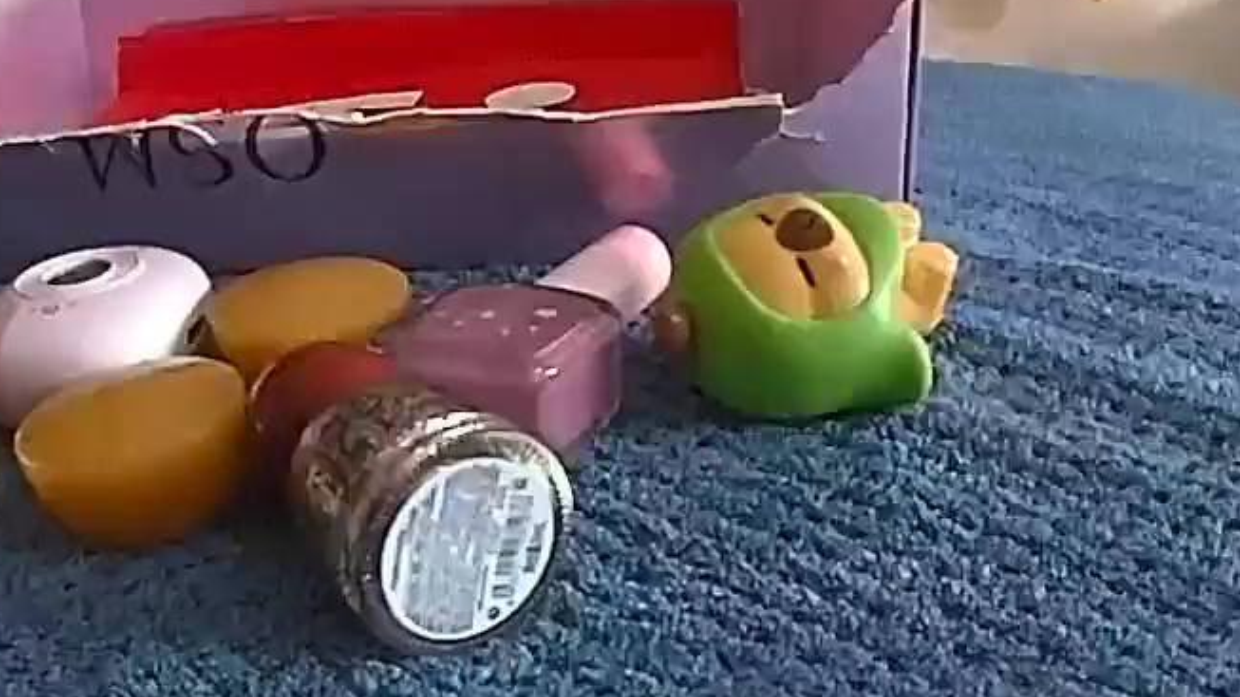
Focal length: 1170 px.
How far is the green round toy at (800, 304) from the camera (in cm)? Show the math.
Physical size ≈ 4.3 cm
Opposite edges: (673, 276), (927, 332)
Size in the image = √((927 - 673)² + (332 - 276)²) = 260 px
Distance from the camera = focal length · physical size / size in the image = 1170 · 4.3 / 260 = 19.4 cm
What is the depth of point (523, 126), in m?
0.23
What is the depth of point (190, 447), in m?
0.16
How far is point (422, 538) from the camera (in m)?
0.14
